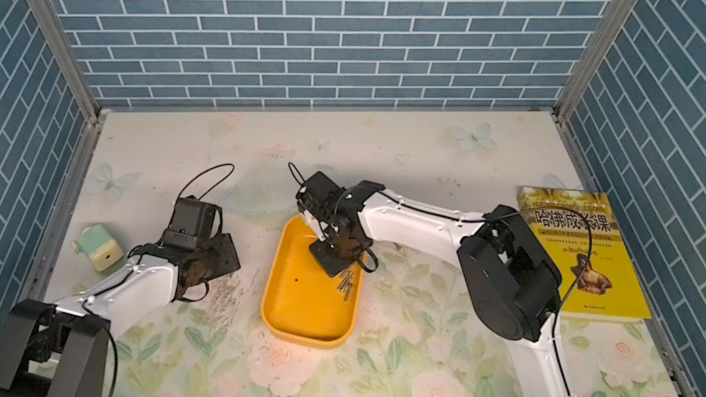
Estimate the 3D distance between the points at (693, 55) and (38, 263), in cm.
129.8
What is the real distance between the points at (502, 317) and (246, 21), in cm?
78.6
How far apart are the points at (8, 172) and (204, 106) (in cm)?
48.0
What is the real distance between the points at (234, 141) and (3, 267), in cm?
51.9
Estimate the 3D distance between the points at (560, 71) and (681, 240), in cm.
46.6
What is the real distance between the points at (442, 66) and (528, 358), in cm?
73.6
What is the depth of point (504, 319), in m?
0.550
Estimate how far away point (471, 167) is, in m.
1.138
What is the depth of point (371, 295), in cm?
92.9
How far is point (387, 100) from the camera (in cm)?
126.3
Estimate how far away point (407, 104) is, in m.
1.265
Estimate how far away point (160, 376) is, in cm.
83.8
